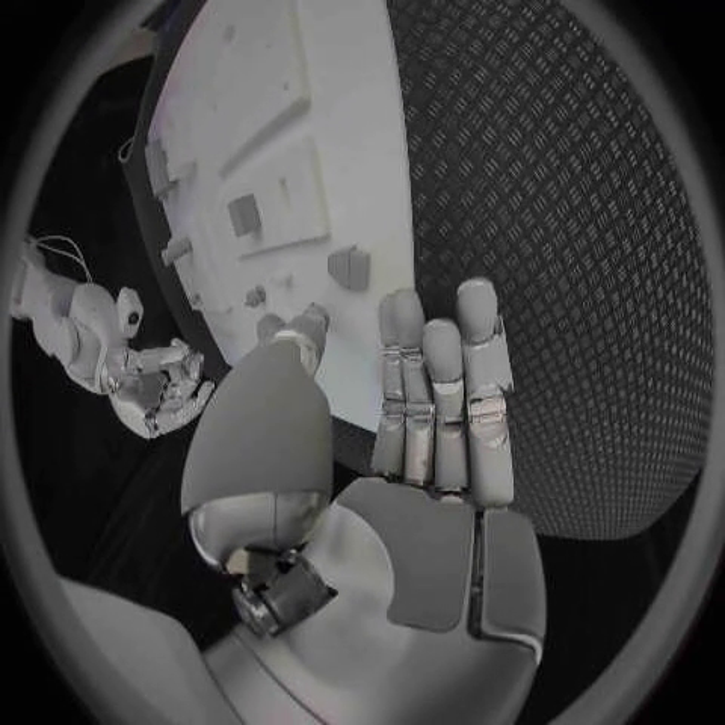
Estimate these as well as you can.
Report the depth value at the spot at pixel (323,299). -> Approximately 0.146 m.
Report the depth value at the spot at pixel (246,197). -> Approximately 0.106 m.
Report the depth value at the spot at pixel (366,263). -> Approximately 0.110 m.
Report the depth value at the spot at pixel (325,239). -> Approximately 0.119 m.
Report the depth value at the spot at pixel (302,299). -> Approximately 0.155 m.
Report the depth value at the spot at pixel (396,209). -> Approximately 0.095 m.
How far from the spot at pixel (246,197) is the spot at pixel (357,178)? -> Approximately 0.078 m.
